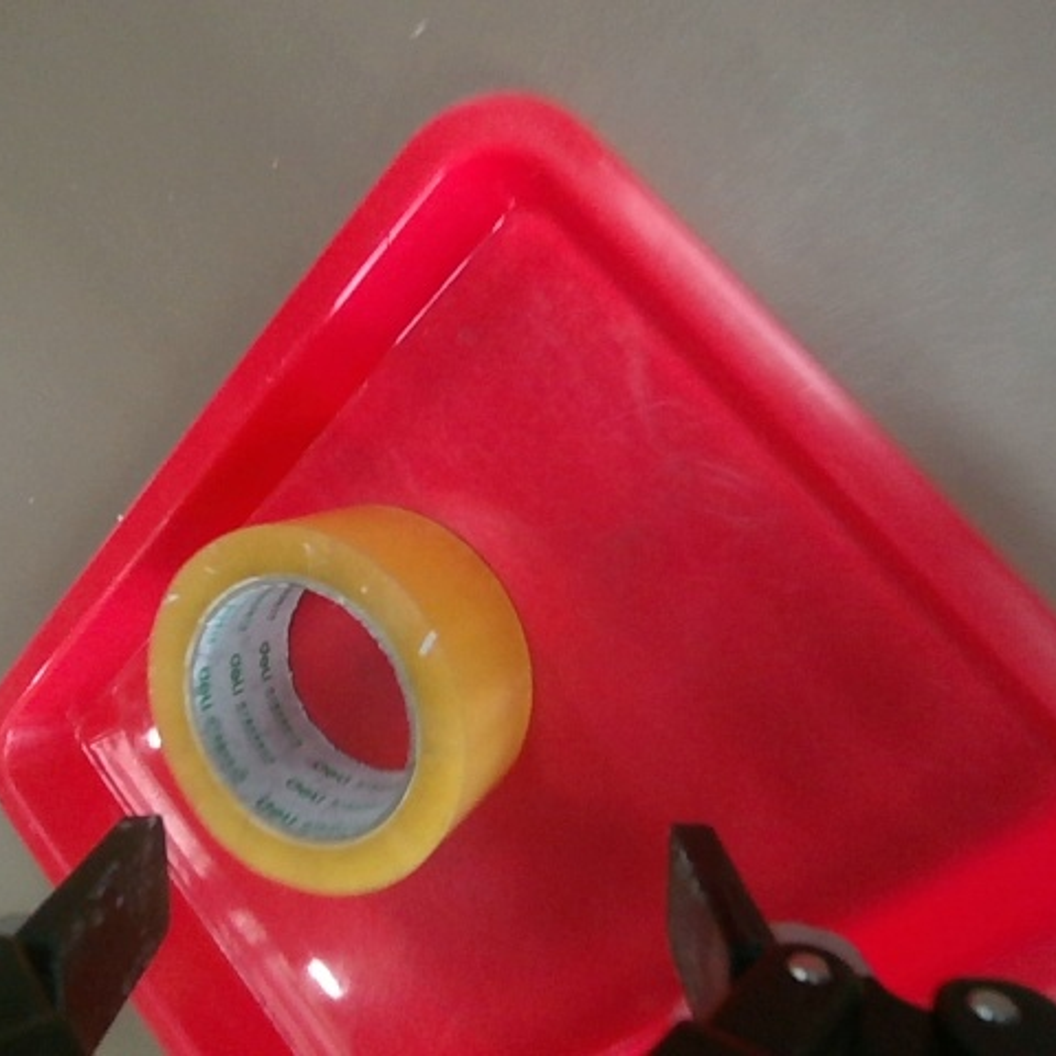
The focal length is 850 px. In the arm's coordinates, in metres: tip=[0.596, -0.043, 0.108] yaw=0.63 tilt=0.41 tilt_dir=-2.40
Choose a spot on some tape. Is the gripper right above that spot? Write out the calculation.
Tape: pixel (344, 694)
Spot straight below the gripper: (581, 672)
Gap right in the picture ≈ -0.087 m
Gap up in the picture ≈ -0.019 m
Picture right, in the arm's axes = (cos(yaw), sin(yaw)) = (cos(0.63), sin(0.63)) = (0.808, 0.589)
Picture up, in the arm's axes = (-sin(yaw), cos(yaw)) = (-0.589, 0.808)
Move = gap right * picture right + gap up * picture up = -0.087 * (0.808, 0.589) + (-0.019) * (-0.589, 0.808) = (-0.059, -0.067) m
Target = tip + move = (0.596, -0.043) + (-0.059, -0.067) = (0.537, -0.110) m
Length of the move = sqrt((-0.059)^2 + (-0.067)^2) = 0.089 m
Lined up (within 0.02 m)? 0.089 >= 0.02, so no
